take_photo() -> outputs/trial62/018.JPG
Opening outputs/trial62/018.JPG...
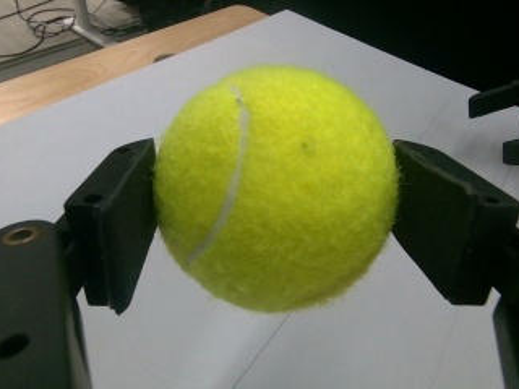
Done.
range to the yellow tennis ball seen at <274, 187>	0.064 m.
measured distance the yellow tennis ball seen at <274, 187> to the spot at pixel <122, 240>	0.038 m.
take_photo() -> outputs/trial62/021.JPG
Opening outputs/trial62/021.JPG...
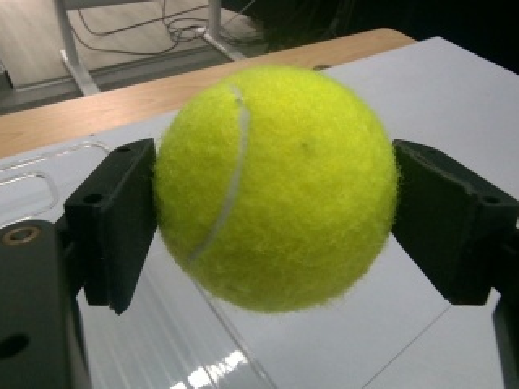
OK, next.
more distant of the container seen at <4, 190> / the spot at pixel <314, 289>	The container seen at <4, 190>.
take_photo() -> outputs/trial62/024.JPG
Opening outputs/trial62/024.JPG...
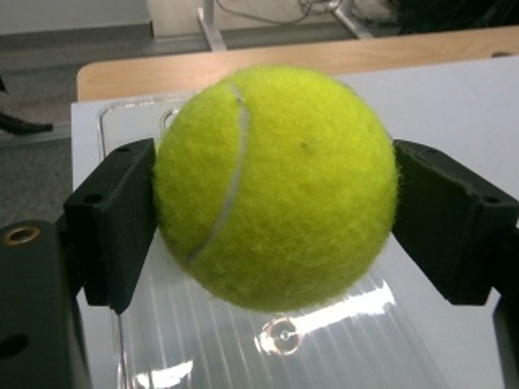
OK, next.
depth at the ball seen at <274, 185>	0.064 m.
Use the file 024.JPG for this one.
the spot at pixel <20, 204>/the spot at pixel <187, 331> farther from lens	The spot at pixel <20, 204>.
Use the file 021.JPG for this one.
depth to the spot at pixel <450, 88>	0.494 m.
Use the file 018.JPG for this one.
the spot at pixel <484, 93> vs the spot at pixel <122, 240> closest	The spot at pixel <122, 240>.
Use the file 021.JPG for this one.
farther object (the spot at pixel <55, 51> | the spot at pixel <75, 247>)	The spot at pixel <55, 51>.
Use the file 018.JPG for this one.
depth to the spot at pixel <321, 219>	0.065 m.
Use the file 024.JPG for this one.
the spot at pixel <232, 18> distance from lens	1.878 m.
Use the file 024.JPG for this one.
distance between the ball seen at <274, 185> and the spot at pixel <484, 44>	0.597 m.
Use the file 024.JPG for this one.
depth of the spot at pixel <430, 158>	0.094 m.
